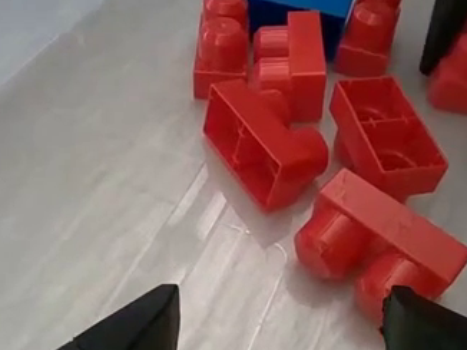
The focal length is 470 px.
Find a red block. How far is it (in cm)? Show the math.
Pixel: (381, 240)
Endpoints: (313, 212), (439, 295)
Size in pixels = √((439 − 313)² + (295 − 212)²) = 151 px
Real size ≈ 5.9 cm
Distance from the camera = focal length × real size / size in pixels = 470 × 5.9 / 151 = 18.4 cm
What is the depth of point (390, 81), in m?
0.228
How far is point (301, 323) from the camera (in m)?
0.196
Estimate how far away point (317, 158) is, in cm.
21.4
